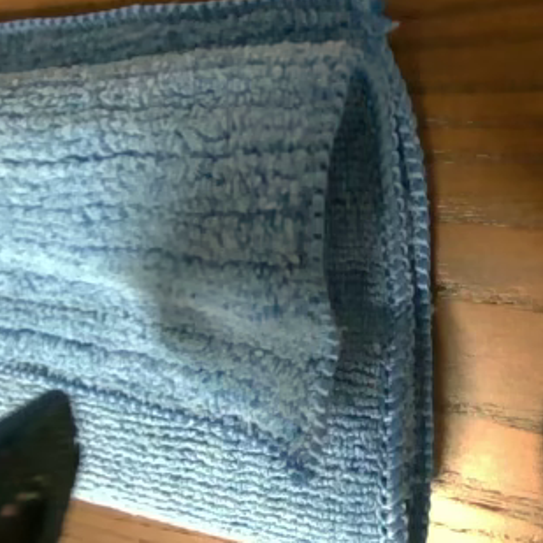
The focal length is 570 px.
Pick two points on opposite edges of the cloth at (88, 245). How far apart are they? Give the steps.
Actual span ≈ 11.5 cm
Edges: (88, 14), (88, 499)
Apparent span = 499 - 14 = 485 px
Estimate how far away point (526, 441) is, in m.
0.112
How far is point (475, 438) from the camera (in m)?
0.116
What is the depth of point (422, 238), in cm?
10.7
